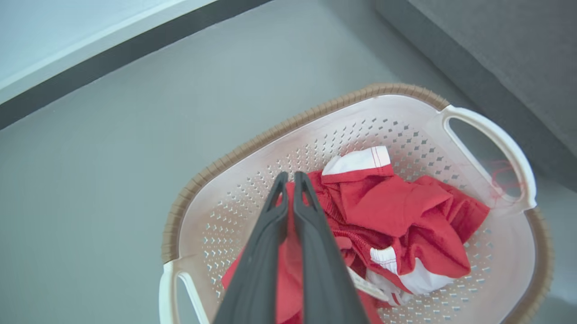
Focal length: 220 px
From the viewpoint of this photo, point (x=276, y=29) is 17.3 in away.
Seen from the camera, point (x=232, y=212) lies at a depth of 10.4 in.
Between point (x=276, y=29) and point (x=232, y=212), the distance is 14.6 in.
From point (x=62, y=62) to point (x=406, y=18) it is 22.2 in.
